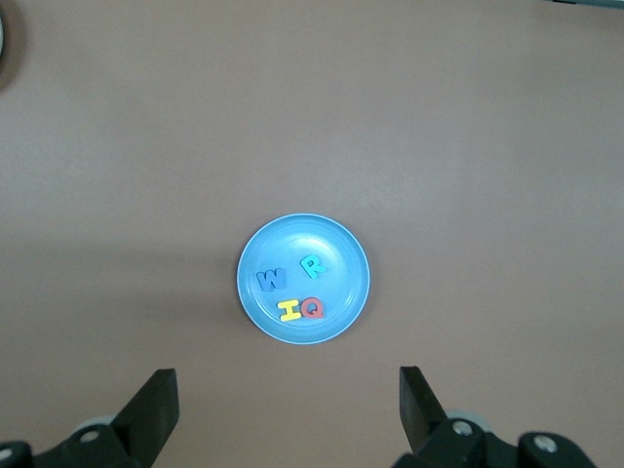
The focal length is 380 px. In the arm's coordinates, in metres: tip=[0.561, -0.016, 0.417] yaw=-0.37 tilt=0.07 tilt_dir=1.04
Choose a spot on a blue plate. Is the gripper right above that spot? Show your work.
Blue plate: at (304, 273)
Going straight down, the gripper lands at: (301, 262)
Gap right in the image ≈ 0.005 m
Gap up in the image ≈ -0.018 m
Image right, in the arm's axes = (cos(yaw), sin(yaw)) = (cos(-0.37), sin(-0.37)) = (0.932, -0.362)
Image up, in the arm's axes = (-sin(yaw), cos(yaw)) = (0.362, 0.932)
Move = gap right * image right + gap up * image up = 0.005 * (0.932, -0.362) + (-0.018) * (0.362, 0.932) = (-0.002, -0.019) m
New position = tip + move = (0.561, -0.016) + (-0.002, -0.019) = (0.559, -0.035) m
Distance to move = sqrt((-0.002)^2 + (-0.019)^2) = 0.019 m
Lined up (within 0.02 m)? 0.019 < 0.02, so yes
